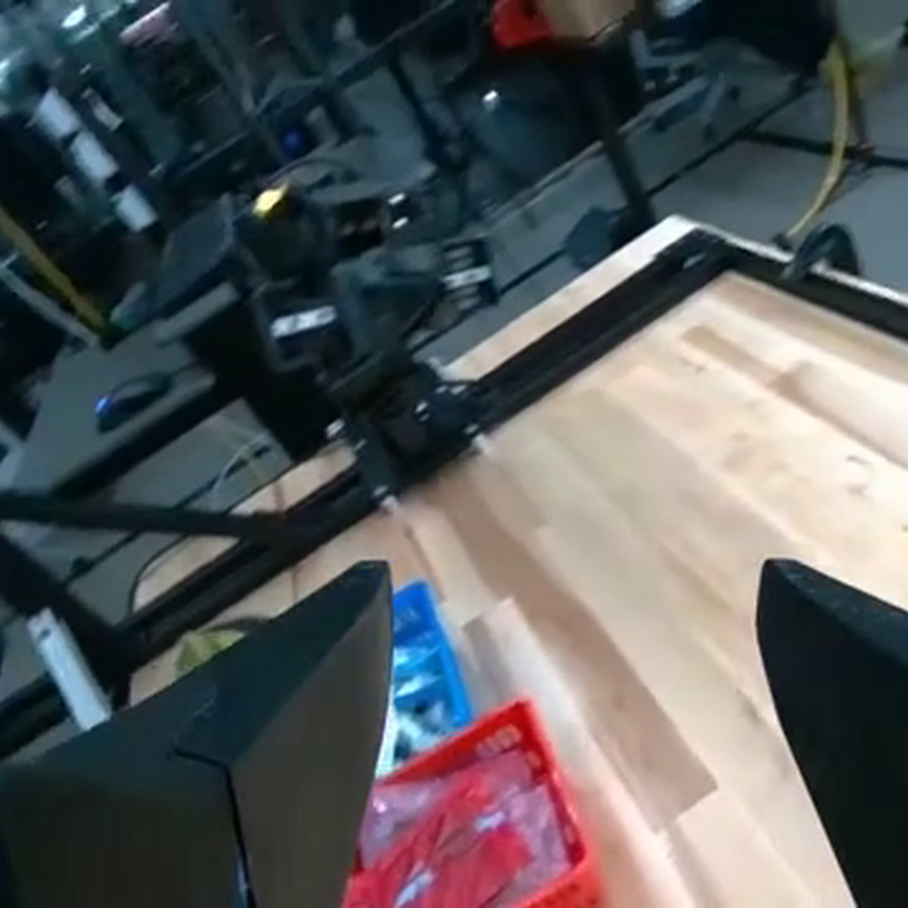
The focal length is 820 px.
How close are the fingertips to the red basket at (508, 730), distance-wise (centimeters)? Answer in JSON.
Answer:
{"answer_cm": 39.0}
